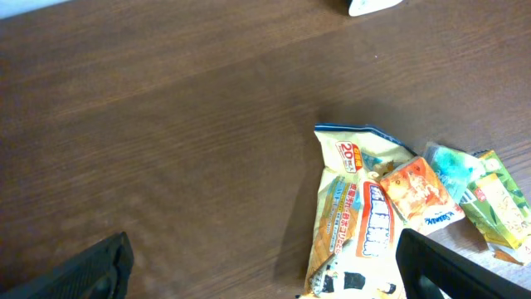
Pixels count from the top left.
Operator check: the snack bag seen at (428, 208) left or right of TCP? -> right
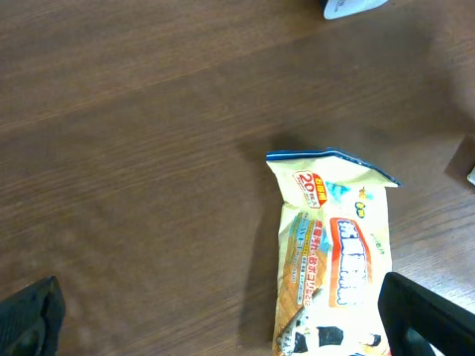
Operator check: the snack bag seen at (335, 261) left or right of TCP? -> right
